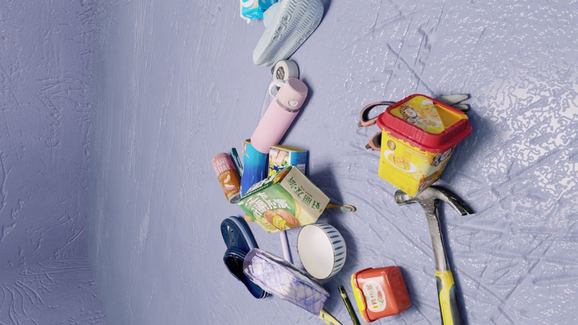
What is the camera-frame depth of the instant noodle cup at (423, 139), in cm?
64.4
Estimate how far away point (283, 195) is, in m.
0.894
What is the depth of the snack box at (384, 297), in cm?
75.5
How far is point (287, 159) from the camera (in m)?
0.938
